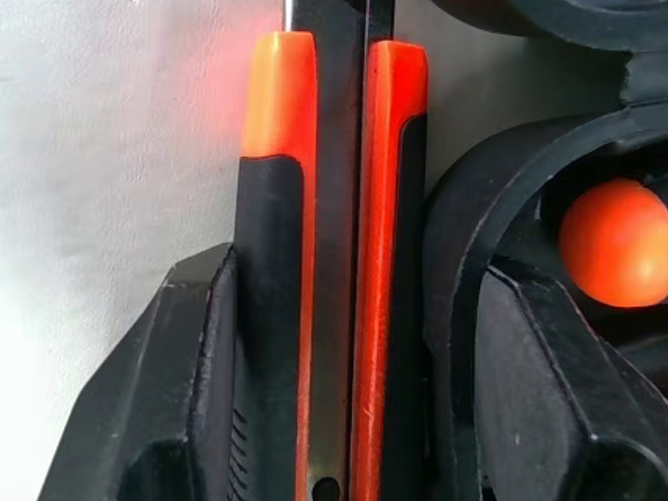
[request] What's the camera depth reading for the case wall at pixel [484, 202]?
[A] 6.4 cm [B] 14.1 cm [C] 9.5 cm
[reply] C
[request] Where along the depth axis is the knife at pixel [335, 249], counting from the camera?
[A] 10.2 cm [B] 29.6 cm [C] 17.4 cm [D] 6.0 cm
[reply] A
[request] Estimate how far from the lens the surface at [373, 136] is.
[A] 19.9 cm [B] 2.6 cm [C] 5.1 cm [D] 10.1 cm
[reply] D
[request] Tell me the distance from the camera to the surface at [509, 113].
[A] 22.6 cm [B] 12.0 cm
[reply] B
